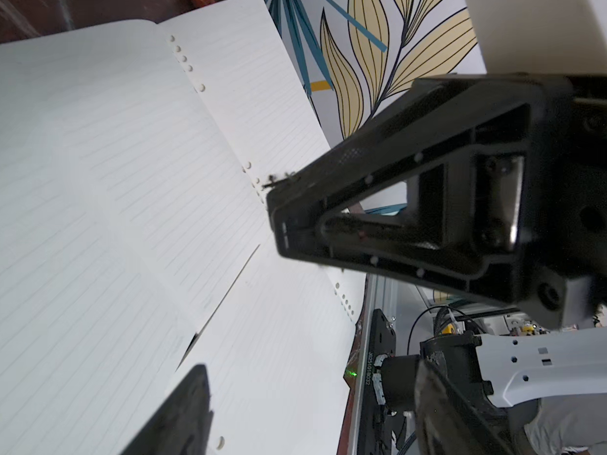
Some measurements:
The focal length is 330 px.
### Measuring sideways from the notebook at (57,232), which edge of the frame, left or right, could a ruler reach only in the longest distance?
Right

### To get the page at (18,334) out of the picture by the longest sideways route, do I slide it left or right?
Right

### If the notebook were moved to the opposite side of the gripper, would it then be to the left of the gripper from the camera's view?
No

### Should someone push the page rightward, as the camera sees it, to bring it within the gripper's reach?
Yes

